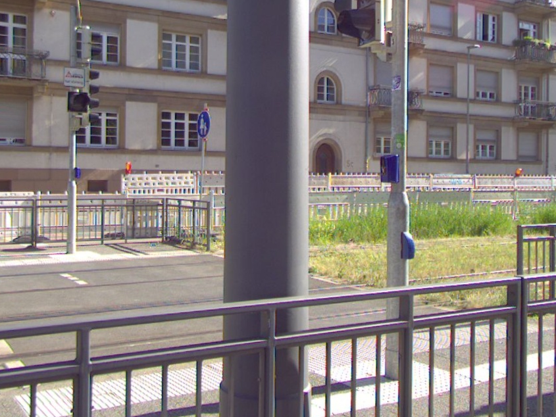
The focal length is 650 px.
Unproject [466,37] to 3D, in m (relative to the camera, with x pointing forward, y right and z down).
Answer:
(35.83, 10.32, -9.07)

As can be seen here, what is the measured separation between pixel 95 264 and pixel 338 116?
22.3 meters

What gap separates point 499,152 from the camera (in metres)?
37.8

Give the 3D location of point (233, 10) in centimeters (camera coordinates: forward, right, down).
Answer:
(251, -17, -75)

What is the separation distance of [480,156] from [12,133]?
82.3 feet

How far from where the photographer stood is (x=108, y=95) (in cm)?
2493

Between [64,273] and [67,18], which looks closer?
[64,273]

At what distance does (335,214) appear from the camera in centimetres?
1564

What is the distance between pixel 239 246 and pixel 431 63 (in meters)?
25.5

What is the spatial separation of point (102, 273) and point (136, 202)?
4.94 metres

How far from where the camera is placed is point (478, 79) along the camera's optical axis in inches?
1451

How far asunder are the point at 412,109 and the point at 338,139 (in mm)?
4579

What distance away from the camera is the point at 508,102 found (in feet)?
125

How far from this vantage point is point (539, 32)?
3930 cm

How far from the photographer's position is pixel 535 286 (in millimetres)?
8569

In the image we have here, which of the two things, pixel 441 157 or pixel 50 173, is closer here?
pixel 50 173

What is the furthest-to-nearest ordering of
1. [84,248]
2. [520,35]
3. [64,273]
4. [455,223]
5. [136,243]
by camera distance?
[520,35] > [455,223] > [136,243] > [84,248] > [64,273]

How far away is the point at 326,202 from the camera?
1713 cm

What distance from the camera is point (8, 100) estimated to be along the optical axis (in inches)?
908

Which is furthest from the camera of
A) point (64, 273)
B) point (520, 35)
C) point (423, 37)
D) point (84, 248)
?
point (520, 35)

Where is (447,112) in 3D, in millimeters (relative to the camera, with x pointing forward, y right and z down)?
(35263, 9037, -4994)

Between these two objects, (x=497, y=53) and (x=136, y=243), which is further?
(x=497, y=53)

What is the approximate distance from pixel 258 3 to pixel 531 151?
40.2 metres
